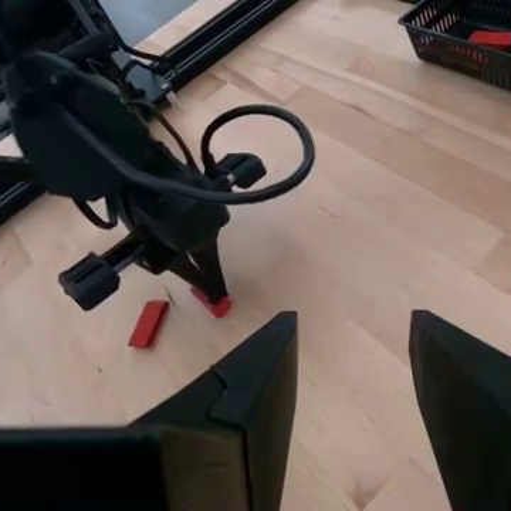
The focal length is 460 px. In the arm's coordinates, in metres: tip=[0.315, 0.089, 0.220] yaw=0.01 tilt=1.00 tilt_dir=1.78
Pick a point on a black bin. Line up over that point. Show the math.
Black bin: pixel (506, 70)
Where the gripper would land: (440, 483)
Gap right in the image ≈ 0.119 m
Gap up in the image ≈ 0.362 m
Image right, in the arm's axes = (cos(yaw), sin(yaw)) = (cos(0.01), sin(0.01)) = (1.000, 0.010)
Image up, in the arm's axes = (-sin(yaw), cos(yaw)) = (-0.010, 1.000)
Move = gap right * image right + gap up * image up = 0.119 * (1.000, 0.010) + 0.362 * (-0.010, 1.000) = (0.115, 0.363) m
Goal = tip + move = (0.315, 0.089) + (0.115, 0.363) = (0.430, 0.452) m
Length of the move = sqrt(0.115^2 + 0.363^2) = 0.381 m
Lined up already (within 0.02 m)? 0.381 >= 0.02, so no
